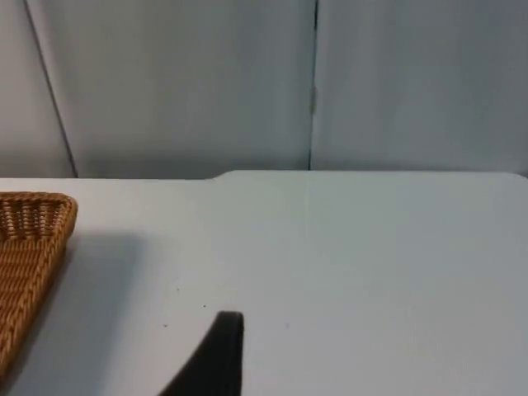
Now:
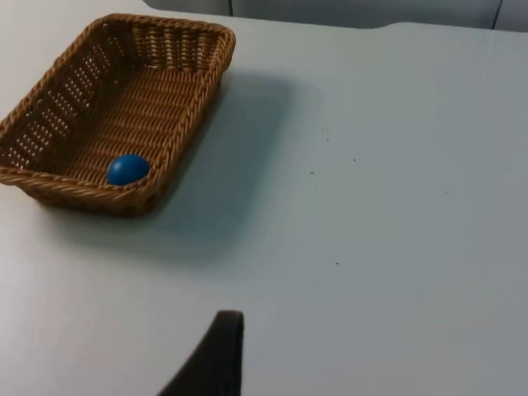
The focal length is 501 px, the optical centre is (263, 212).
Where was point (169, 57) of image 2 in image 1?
[11, 227]
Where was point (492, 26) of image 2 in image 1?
[308, 167]
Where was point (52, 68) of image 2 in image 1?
out of view
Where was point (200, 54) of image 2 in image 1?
[43, 222]
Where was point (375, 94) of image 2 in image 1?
[218, 239]
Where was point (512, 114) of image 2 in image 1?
[333, 243]
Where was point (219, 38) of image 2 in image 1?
[61, 206]
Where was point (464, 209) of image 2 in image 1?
[304, 338]
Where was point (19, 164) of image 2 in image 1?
out of view
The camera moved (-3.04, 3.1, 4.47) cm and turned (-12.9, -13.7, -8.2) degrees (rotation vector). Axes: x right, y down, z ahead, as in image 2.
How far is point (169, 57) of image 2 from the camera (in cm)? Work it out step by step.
Same point in image 1: (11, 227)
Lens distortion: small
Corrected for the turn = (11, 227) rotated by (12.9, 13.7, 8.2) degrees = (151, 90)
Parallax in y = 90 − 57 = 33 px
Pixels from centre = 90 − 212 = -122 px
Depth = (focal length × move down − pixels from centre × move ahead) / parallax = (501 × 3.1 − (-122) × 4.47) / 33 = (1553.1 − (-545.34)) / 33 = 2098.44 / 33 = 63.6 cm
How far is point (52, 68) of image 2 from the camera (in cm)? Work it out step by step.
Same point in image 1: out of view, so can't triangulate
Depth by eye ≈ 58.0 cm
